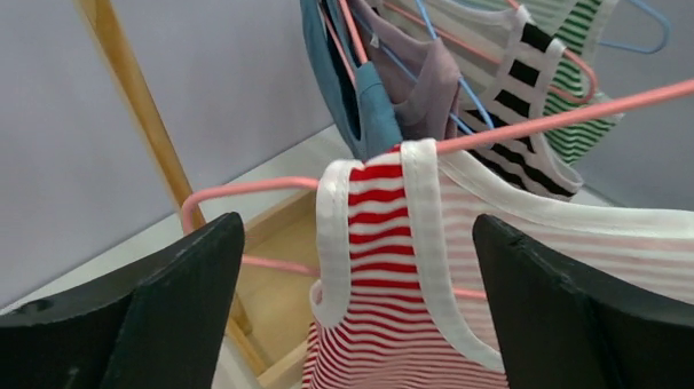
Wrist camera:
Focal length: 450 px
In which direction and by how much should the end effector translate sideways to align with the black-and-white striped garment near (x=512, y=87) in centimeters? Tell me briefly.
13.9 cm right or so.

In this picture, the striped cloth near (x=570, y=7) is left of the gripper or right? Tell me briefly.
Right, no doubt.

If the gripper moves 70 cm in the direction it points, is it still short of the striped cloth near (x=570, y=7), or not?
No.

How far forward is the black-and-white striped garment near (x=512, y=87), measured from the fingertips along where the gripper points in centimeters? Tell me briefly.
Something like 25.9 cm.

